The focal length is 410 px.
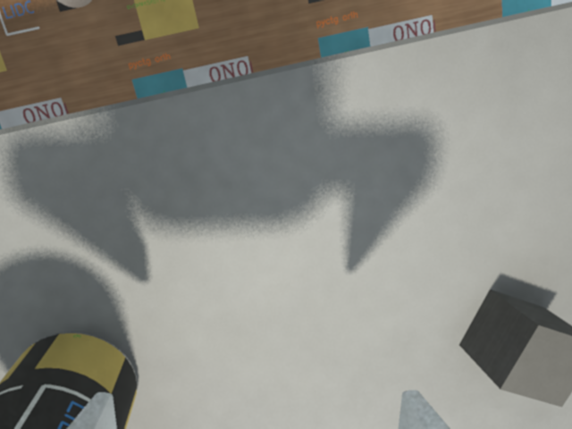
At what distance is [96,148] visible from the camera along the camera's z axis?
0.503ft

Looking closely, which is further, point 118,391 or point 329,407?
point 329,407

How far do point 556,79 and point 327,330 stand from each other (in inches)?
5.54

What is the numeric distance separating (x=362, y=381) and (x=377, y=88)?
0.135 metres

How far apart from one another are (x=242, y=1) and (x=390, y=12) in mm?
299

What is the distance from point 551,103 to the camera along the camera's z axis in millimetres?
174

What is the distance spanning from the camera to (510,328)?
0.581 ft

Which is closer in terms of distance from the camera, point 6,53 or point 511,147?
point 511,147

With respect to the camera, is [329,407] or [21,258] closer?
[21,258]

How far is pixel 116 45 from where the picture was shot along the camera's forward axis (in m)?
0.784

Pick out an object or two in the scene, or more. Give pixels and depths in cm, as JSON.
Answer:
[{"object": "block", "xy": [527, 349], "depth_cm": 16.8}]

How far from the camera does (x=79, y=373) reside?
0.486ft

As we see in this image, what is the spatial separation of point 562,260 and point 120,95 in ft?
2.669

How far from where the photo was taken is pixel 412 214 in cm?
17.9

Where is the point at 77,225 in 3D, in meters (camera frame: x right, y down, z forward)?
(-0.085, 0.005, 0.160)

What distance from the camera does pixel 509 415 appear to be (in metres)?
0.218

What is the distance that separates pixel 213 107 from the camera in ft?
0.509

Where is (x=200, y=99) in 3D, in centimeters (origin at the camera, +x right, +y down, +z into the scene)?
(-3.3, -4.4, 15.4)
